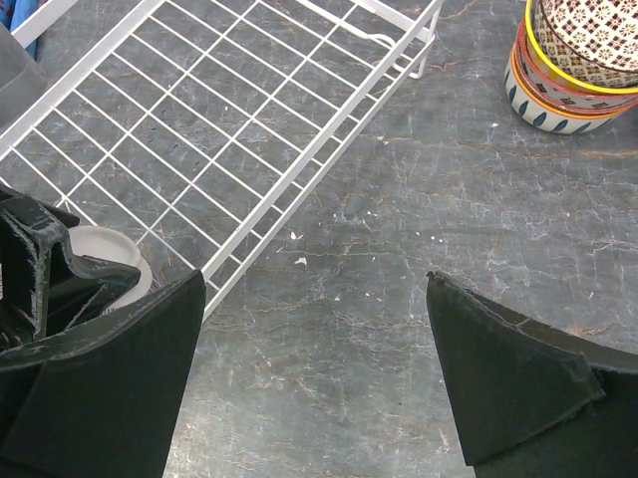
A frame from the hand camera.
* **the dish rack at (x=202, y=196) forward offset from fingertips along the gripper's pointing direction:** 188 millimetres.
* **the flowered bowl at (x=563, y=99) forward offset from fingertips along the gripper's pointing direction:** 193 millimetres.
* **the flowered bowl at (x=563, y=99) left/right from fingers:** 194 millimetres to the right.
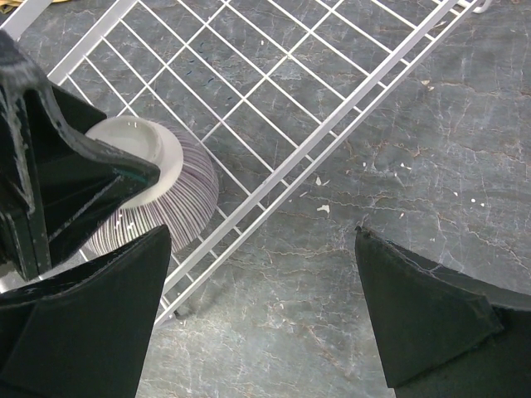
* **the dish rack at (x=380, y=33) forward offset from fingertips along the gripper's pointing direction:** 231 millimetres.
* **the dish rack left/right from fingers:** 111 millimetres to the right.
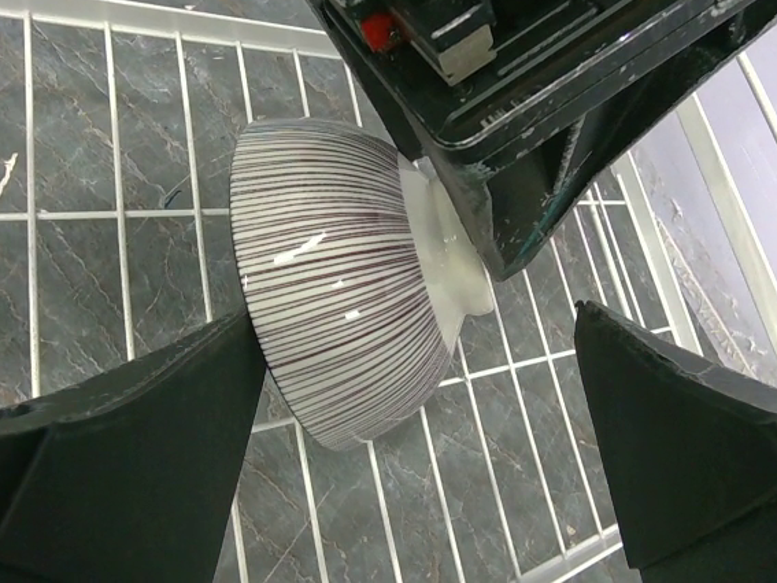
* **the striped bowl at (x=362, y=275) left/right from fingers:** 14 millimetres to the left.
